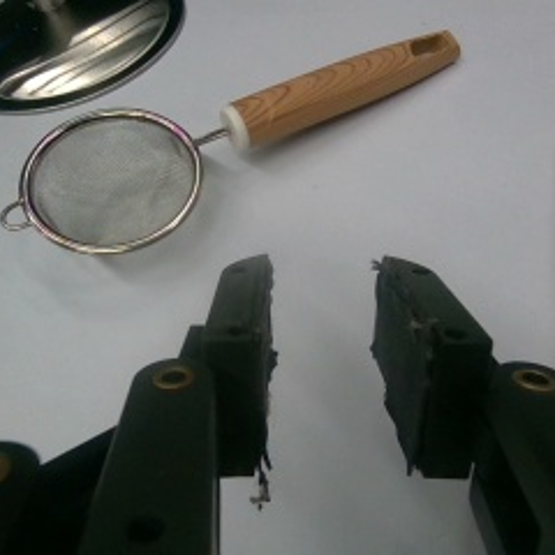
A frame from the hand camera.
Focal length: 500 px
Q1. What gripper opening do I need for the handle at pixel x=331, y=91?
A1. 0.8 in.

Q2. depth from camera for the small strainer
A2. 9.0 in.

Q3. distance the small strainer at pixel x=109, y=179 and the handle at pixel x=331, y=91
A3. 4.2 in.

